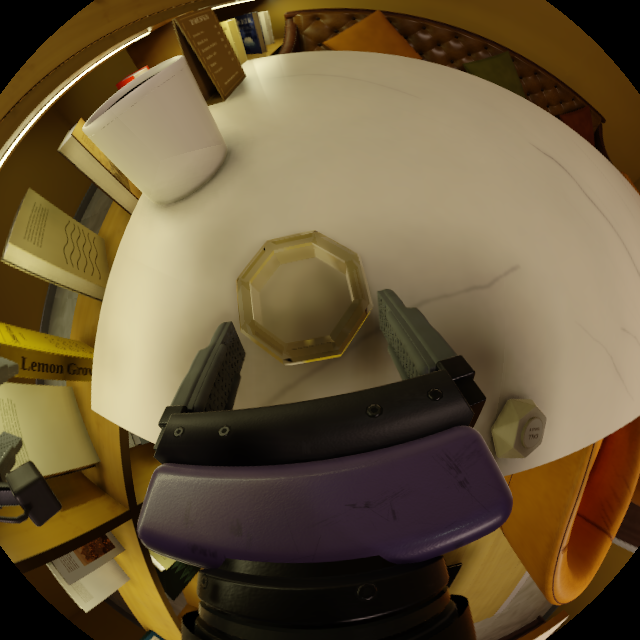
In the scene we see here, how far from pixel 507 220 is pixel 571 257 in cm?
12.3

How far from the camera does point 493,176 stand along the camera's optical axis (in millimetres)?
199

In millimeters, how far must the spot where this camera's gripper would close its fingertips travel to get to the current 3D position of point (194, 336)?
105

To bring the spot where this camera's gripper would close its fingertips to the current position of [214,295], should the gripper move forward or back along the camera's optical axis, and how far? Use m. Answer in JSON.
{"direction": "forward", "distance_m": 0.036}

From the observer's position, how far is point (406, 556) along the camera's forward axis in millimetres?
26

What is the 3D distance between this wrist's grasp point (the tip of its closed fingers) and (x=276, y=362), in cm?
4.4

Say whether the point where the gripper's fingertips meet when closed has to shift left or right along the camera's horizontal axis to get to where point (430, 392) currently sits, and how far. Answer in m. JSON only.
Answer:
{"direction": "right", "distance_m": 0.039}

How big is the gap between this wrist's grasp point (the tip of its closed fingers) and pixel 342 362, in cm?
4.2

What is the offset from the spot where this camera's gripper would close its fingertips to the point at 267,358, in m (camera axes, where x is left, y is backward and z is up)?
(0.032, -0.022, -0.027)

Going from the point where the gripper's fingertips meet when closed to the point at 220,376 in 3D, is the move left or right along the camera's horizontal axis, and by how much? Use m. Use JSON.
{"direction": "left", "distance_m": 0.044}

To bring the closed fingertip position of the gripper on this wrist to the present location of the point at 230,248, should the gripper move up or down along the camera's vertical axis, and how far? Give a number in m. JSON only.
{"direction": "up", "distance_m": 0.068}

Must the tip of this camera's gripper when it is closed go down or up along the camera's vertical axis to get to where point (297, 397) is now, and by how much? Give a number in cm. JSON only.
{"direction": "down", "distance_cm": 5.5}

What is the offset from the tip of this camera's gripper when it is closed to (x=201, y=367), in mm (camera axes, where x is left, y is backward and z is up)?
(51, 47, -21)

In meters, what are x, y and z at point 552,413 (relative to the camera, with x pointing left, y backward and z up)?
(-0.236, -0.142, -0.095)

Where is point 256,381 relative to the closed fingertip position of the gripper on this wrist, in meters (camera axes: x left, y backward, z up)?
(0.040, -0.019, -0.044)

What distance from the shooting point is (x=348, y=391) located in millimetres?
166

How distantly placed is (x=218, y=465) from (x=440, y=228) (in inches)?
9.10

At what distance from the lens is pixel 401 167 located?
0.675 feet

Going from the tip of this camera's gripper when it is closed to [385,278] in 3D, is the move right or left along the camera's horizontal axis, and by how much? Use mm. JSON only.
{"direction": "right", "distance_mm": 61}

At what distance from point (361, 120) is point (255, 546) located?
37.1 cm
